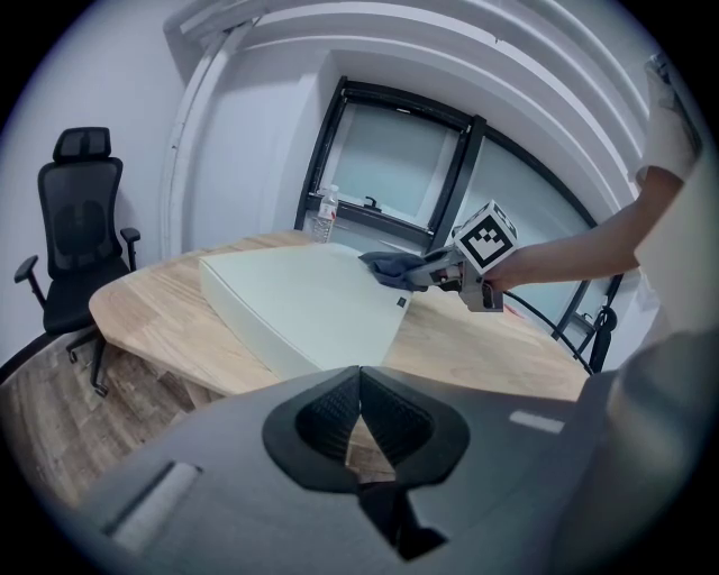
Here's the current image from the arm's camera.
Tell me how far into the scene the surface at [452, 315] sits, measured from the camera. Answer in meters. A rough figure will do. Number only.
0.41
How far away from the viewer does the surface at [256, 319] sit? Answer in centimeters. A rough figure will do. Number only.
14
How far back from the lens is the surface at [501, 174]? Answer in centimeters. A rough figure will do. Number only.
87
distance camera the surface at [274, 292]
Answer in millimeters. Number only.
172
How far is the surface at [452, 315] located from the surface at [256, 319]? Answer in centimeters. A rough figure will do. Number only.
43
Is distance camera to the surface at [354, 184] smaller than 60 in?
yes
